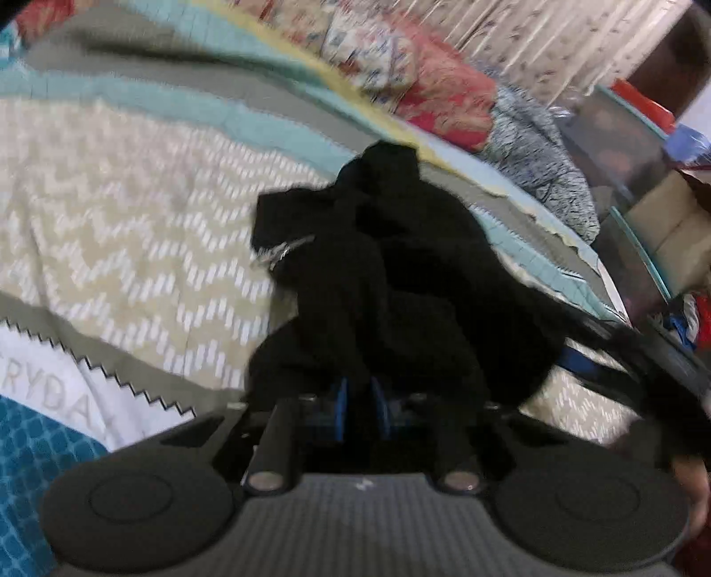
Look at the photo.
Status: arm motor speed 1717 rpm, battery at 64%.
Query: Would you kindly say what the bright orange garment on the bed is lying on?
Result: The garment is black; it's on a patterned bedspread.
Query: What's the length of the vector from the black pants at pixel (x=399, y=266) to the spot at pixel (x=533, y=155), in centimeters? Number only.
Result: 70.5
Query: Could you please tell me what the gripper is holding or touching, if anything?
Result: The gripper's jaws appear to be at the near edge of the dark cloth, but it isn't clear whether they are gripping it.
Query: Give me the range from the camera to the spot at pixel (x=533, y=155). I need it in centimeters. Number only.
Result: 65.5
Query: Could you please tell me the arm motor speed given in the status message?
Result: The arm motor speed is 1717 rpm.
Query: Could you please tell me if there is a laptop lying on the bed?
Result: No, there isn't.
